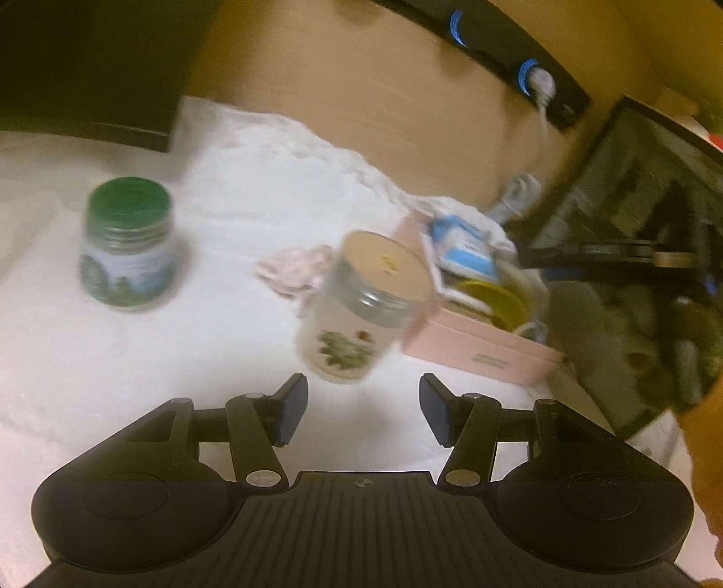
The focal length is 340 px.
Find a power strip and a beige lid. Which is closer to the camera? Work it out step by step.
Power strip: pixel (520, 59), depth ≈ 34.7 cm
Beige lid: pixel (388, 265), depth ≈ 21.9 cm
Comparison: 21.9 < 34.7
Closer to the camera: beige lid
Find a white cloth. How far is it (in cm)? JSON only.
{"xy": [181, 344], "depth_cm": 21.2}
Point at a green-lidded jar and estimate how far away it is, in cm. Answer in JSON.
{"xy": [129, 244], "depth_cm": 17.2}
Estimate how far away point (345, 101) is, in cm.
38.2
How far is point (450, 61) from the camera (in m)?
0.363
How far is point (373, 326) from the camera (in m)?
0.216
